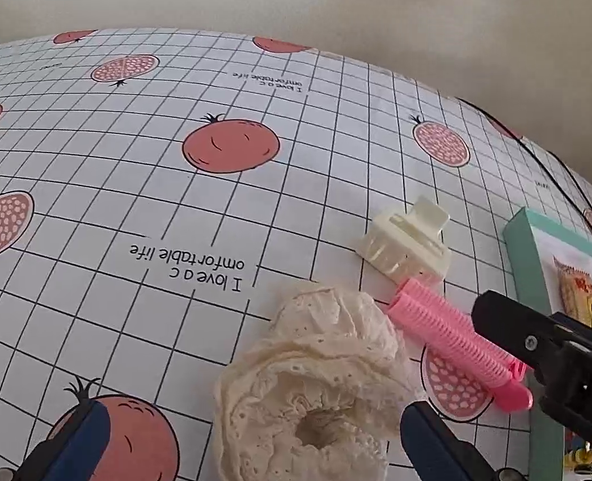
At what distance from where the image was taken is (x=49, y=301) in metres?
0.156

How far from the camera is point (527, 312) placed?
0.109 meters

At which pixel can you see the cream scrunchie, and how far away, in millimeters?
(303,420), 125 millimeters

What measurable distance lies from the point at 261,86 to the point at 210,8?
0.771ft

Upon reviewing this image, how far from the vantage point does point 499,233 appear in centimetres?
25.7

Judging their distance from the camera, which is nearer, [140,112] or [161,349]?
[161,349]

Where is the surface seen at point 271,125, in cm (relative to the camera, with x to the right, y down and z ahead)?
(-1.7, -9.3, 27.0)

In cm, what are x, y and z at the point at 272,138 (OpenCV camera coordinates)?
(-1.6, -7.9, 26.0)

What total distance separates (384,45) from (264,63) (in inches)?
7.74

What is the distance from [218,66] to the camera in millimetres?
319

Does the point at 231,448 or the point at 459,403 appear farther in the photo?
the point at 459,403

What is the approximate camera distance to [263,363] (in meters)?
0.127

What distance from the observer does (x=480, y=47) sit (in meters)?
0.381

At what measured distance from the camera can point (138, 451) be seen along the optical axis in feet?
0.409

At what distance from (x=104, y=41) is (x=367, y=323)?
44.3 centimetres

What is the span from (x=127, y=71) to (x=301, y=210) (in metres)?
0.246

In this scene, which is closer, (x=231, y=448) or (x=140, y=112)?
(x=231, y=448)

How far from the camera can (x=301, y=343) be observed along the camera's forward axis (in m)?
0.127
